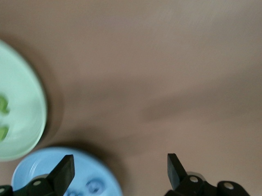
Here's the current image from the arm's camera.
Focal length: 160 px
<question>Tell me whether the blue letters seen at 93,187 is above or below the gripper axis in the wrist view, and how far. Answer in a sentence.</question>
<answer>In the end effector's frame, the blue letters seen at 93,187's up/down displacement from the approach line is 11.6cm down.</answer>
<question>Where along the depth axis is the blue letters seen at 93,187, counting from the camera? Answer in a sentence.</question>
<answer>The z-distance from the camera to the blue letters seen at 93,187 is 28.7cm.</answer>
<question>Left or right of the claw is the blue letters seen at 93,187? Answer in a sentence.</question>
<answer>From the hand's current position, the blue letters seen at 93,187 are to the left.</answer>
